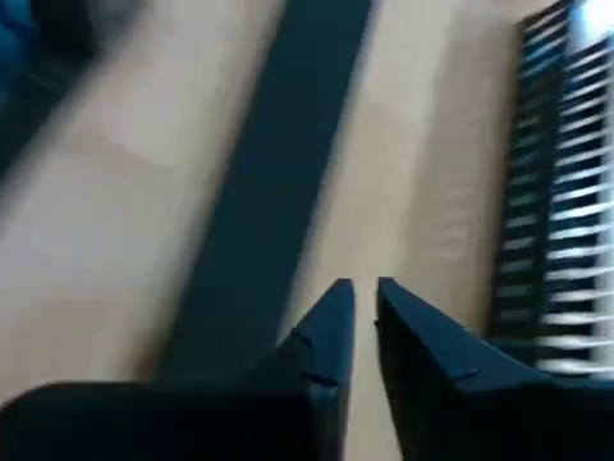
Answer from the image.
what depth is the strip at pixel (x=274, y=167) at
(Unit: inches)
7.5 inches

How far are the bar at pixel (x=568, y=192) and the strip at pixel (x=274, y=167) from each other? (Unit: inches)
6.9 inches

Is the spot at (x=297, y=185) nearer the camera than the spot at (x=461, y=196) is? (yes/no)
Yes

Looking at this photo, is the spot at (x=331, y=316) or the spot at (x=407, y=168) farther from where the picture was taken?
The spot at (x=407, y=168)

I want to know how far the spot at (x=206, y=229) is from the camera. (Unit: inches)
6.8 inches

Find which of the spot at (x=108, y=374) and the bar at pixel (x=568, y=192) lies farther from the camera.
The bar at pixel (x=568, y=192)

